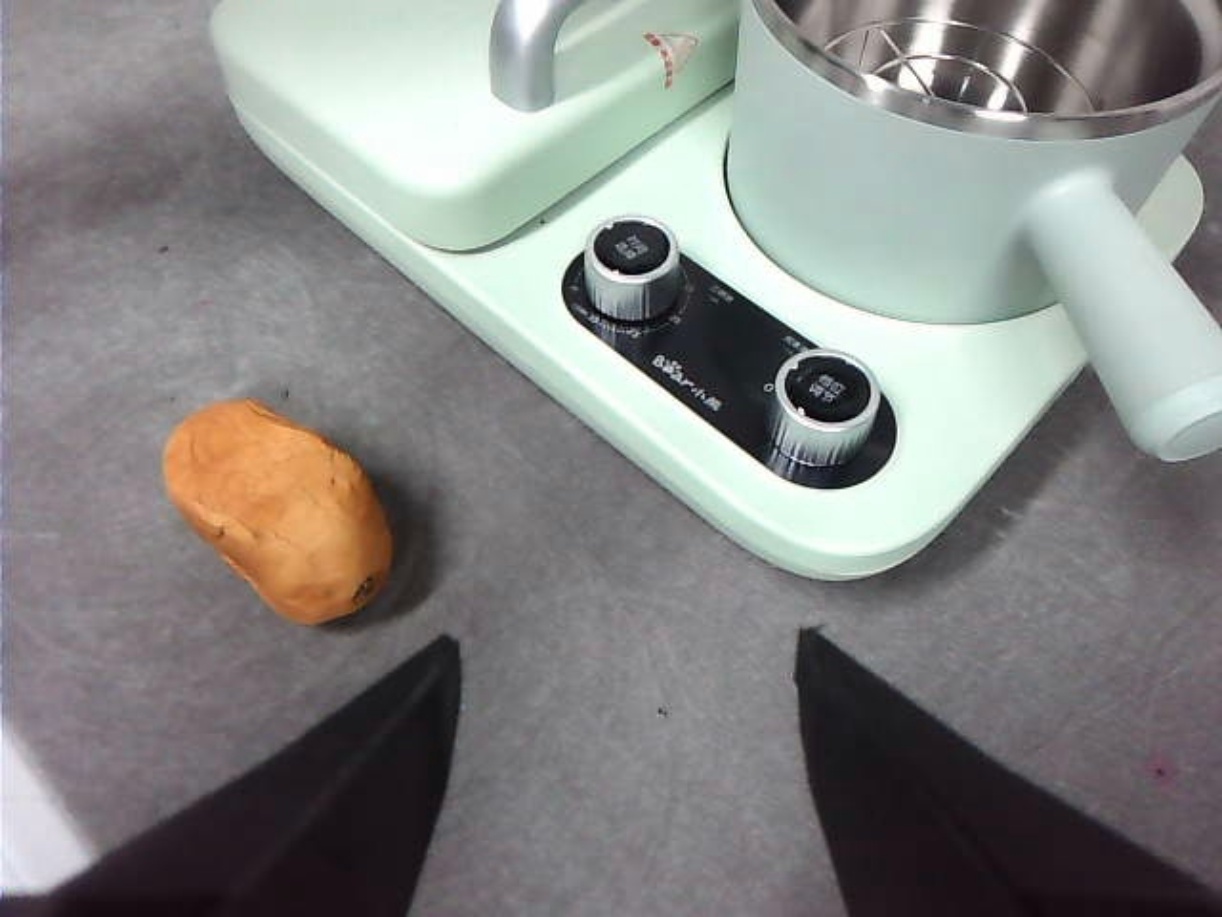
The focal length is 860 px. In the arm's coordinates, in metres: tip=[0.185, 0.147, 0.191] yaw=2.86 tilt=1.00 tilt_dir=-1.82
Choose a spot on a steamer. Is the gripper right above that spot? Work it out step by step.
Steamer: pixel (915, 172)
Spot straight below the gripper: (649, 885)
Offset right in the picture ≈ 0.081 m
Offset up in the picture ≈ 0.169 m
Picture right, in the arm's axes = (cos(yaw), sin(yaw)) = (cos(2.86), sin(2.86)) = (-0.961, 0.278)
Picture up, in the arm's axes = (-sin(yaw), cos(yaw)) = (-0.278, -0.961)
Move = offset right × picture right + offset up × picture up = 0.081 × (-0.961, 0.278) + 0.169 × (-0.278, -0.961) = (-0.125, -0.140) m
Target = tip + move = (0.185, 0.147) + (-0.125, -0.140) = (0.060, 0.007) m
Distance to move = √((-0.125)² + (-0.140)²) = 0.188 m
Lined up (within 0.02 m)? 0.188 ≥ 0.02, so no
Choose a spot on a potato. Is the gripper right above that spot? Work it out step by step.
Potato: pixel (279, 507)
Spot straight below the gripper: (649, 885)
Offset right in the picture ≈ -0.117 m
Offset up in the picture ≈ 0.099 m
Picture right, in the arm's axes = (cos(yaw), sin(yaw)) = (cos(2.86), sin(2.86)) = (-0.961, 0.278)
Picture up, in the arm's axes = (-sin(yaw), cos(yaw)) = (-0.278, -0.961)
Move = offset right × picture right + offset up × picture up = -0.117 × (-0.961, 0.278) + 0.099 × (-0.278, -0.961) = (0.085, -0.128) m
Target = tip + move = (0.185, 0.147) + (0.085, -0.128) = (0.270, 0.019) m
Distance to move = √(0.085² + (-0.128)²) = 0.154 m
Lined up (within 0.02 m)? 0.154 ≥ 0.02, so no
